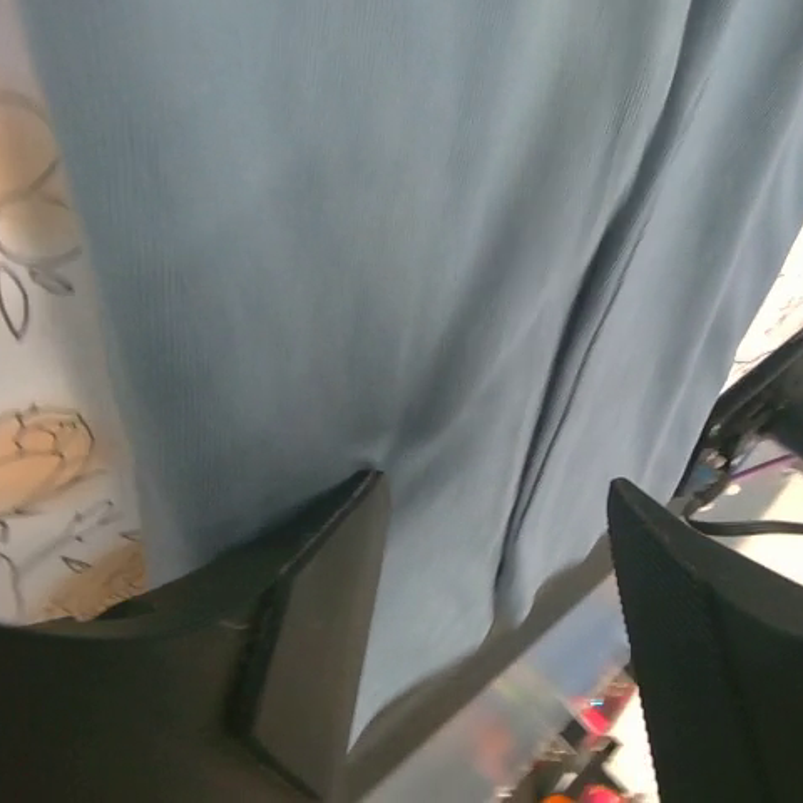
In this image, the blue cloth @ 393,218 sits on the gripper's left.
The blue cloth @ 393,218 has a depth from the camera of 109 mm.
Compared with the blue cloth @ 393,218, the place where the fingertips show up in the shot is lower.
